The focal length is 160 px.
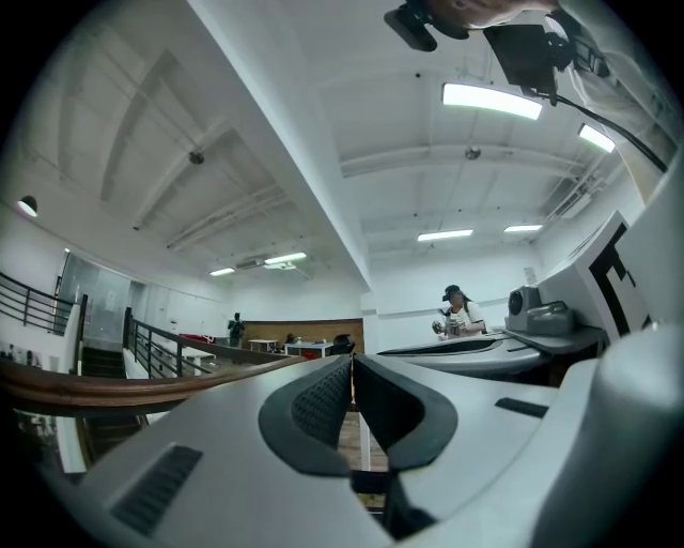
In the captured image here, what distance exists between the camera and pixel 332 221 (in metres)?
1.605

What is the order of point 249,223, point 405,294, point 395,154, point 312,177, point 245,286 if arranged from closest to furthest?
point 312,177, point 395,154, point 249,223, point 405,294, point 245,286

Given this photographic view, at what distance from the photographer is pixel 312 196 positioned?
1.204 meters

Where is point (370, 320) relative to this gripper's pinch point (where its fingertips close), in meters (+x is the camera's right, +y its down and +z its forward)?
(0.670, 1.233, 4.153)

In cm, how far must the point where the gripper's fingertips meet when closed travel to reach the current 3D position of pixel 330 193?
180.3

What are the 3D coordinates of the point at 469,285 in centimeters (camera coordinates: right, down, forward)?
(348.3, 33.6, 387.5)

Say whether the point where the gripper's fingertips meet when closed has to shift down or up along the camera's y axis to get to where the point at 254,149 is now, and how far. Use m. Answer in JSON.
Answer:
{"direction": "up", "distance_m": 0.812}

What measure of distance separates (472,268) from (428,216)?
2.169m

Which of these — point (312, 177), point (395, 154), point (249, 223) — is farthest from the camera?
point (249, 223)

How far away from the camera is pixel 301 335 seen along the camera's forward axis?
15.399 feet

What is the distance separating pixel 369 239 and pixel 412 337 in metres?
2.876

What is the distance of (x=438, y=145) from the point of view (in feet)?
6.082

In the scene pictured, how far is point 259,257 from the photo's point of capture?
180.15 inches

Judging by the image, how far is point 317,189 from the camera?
1.276 metres

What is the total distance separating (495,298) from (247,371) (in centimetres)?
550.9

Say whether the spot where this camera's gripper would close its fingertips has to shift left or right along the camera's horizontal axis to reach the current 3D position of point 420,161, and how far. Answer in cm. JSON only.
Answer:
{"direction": "right", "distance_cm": 117.8}

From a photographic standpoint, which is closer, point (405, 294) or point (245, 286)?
point (405, 294)

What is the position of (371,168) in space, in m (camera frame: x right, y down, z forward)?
(0.412, -1.662, 2.285)

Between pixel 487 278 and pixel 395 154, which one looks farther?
pixel 487 278

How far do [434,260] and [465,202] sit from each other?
1.841 meters

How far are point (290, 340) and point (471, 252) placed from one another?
6046 mm

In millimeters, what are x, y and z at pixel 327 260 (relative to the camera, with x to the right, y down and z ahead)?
(-545, -388, 4907)

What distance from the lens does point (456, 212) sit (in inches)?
125.50

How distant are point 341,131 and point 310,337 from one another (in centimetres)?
492.3

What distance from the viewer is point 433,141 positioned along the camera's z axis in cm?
184.0

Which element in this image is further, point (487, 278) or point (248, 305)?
point (248, 305)

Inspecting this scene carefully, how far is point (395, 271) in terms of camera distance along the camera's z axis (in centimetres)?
452.8
